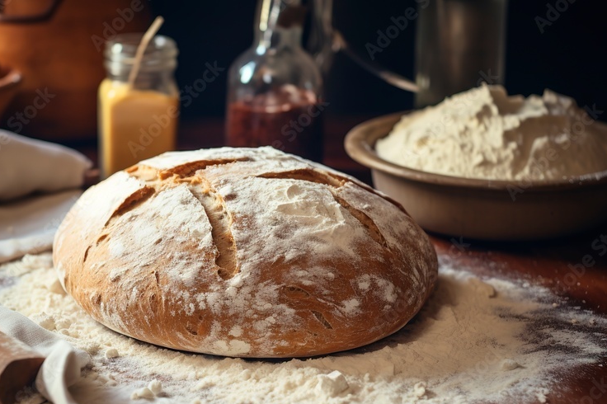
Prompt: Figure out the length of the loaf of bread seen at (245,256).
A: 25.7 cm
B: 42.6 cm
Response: A

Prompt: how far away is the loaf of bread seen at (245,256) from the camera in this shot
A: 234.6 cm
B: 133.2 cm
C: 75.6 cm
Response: C

